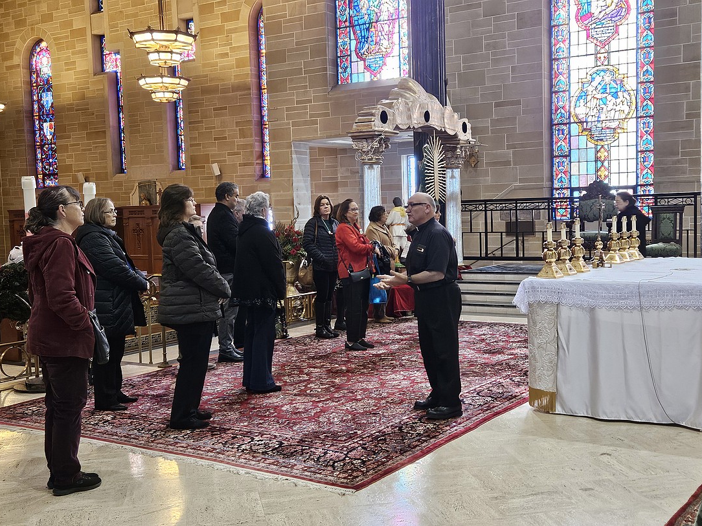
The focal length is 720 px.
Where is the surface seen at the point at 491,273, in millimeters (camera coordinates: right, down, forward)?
(1989, 156, 10215)

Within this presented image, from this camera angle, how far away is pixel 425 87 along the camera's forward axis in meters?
11.7

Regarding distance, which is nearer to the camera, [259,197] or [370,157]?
[259,197]

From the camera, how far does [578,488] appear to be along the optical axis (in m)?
3.31

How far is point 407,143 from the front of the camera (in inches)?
581

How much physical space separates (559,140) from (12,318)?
9.94m

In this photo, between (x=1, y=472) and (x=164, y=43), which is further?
(x=164, y=43)

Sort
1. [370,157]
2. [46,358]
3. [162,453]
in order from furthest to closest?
[370,157], [162,453], [46,358]

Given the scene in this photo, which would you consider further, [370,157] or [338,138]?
[338,138]

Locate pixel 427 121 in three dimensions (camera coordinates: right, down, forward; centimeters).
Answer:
(100, -186, 955)

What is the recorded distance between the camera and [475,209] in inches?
506

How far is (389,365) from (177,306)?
2397 millimetres

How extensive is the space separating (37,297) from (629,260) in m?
4.37

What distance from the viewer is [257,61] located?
15230 millimetres

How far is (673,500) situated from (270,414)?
8.10 ft

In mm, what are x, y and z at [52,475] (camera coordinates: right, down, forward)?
(-1440, 1023, 3489)

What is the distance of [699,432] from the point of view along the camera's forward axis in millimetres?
4071

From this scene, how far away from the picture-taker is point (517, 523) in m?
2.94

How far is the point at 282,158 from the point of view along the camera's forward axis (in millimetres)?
14487

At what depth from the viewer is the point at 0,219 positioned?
1895cm

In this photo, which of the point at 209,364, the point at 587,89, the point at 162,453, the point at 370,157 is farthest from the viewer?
the point at 587,89

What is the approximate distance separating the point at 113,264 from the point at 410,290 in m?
4.67

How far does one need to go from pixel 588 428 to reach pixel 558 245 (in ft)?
4.40
